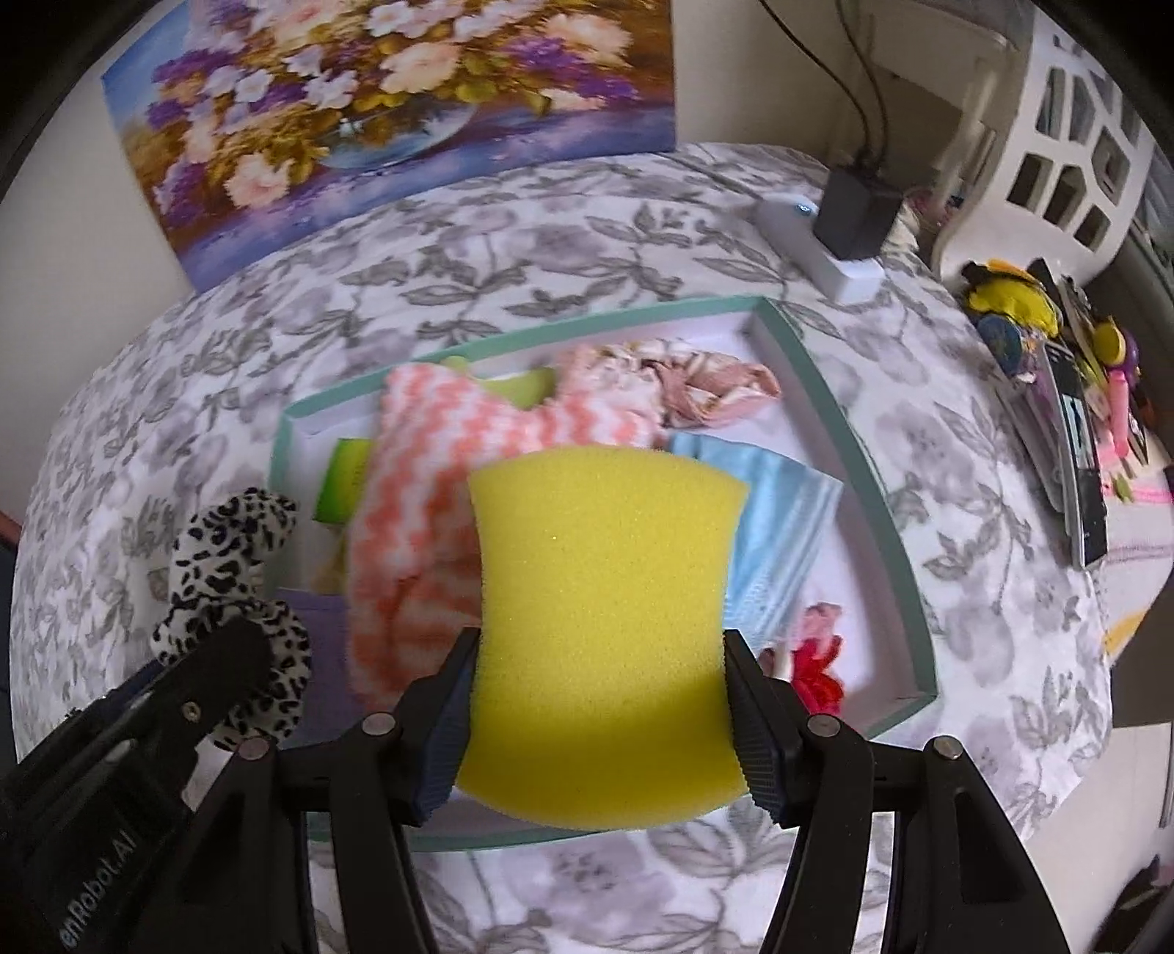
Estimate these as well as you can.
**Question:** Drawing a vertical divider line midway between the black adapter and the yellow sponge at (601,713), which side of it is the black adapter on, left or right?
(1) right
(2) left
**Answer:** (1)

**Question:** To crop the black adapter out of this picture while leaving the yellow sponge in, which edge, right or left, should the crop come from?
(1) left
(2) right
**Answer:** (2)

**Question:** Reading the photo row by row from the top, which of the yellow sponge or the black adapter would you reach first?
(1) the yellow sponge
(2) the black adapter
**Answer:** (2)

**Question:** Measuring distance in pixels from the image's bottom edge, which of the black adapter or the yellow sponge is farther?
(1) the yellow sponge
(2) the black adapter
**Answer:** (2)

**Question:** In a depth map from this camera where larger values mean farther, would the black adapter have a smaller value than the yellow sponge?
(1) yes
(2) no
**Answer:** (2)

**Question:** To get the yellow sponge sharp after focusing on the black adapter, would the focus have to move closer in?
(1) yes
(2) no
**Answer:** (1)

